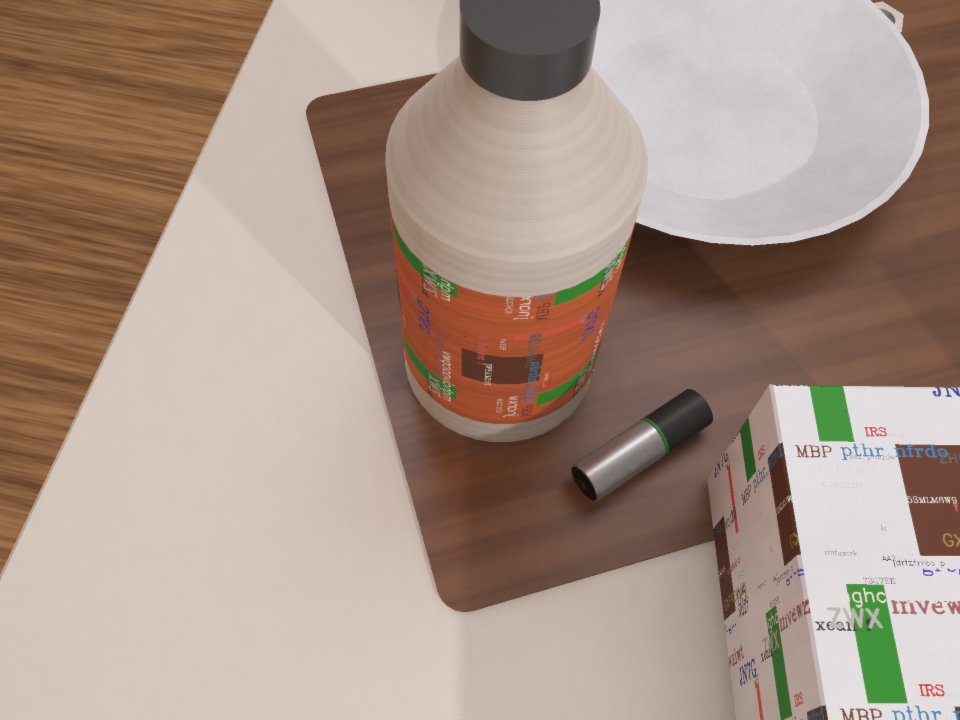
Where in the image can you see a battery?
[641, 444]

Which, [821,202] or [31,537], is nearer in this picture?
[31,537]

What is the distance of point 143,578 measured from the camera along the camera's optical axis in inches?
11.56

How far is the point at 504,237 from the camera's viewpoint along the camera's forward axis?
8.66 inches

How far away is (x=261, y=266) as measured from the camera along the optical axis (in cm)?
35.1

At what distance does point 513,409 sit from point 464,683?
0.278 ft

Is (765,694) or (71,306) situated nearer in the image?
(765,694)

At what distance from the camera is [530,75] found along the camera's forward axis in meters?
0.195

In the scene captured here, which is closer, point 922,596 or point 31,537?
point 922,596

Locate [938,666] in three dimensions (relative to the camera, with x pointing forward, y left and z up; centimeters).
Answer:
(21.5, -10.6, -7.1)

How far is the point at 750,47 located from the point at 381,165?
0.171 metres

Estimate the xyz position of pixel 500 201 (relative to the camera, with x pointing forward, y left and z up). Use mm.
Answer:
(216, -5, 37)

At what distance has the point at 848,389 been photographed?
0.819ft

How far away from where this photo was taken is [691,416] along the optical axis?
1.013 ft

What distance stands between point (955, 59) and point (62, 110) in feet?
3.718

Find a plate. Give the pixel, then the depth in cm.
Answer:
(764, 112), 38.7 cm

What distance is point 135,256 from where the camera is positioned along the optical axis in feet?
3.673

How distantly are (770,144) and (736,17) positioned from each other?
70mm

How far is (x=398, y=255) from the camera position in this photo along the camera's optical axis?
0.257 m
